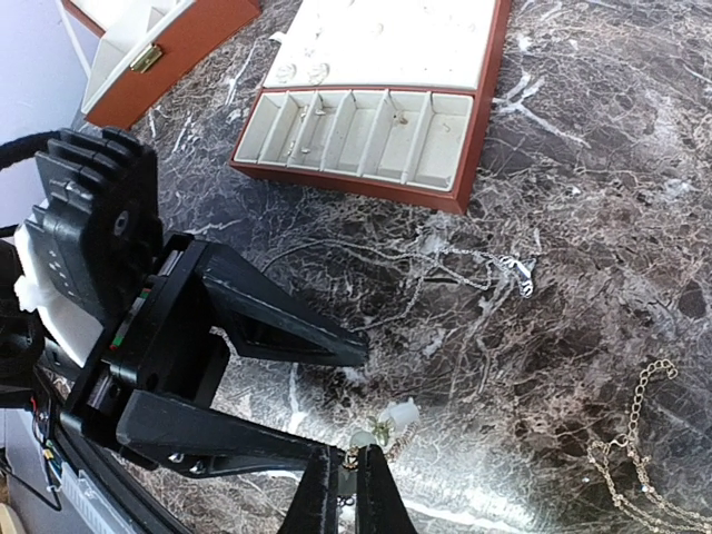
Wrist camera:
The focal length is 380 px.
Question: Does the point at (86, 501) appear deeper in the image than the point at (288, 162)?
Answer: yes

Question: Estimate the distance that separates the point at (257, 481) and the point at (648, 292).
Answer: Approximately 24.1 cm.

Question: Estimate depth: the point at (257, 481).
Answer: Around 21.1 cm.

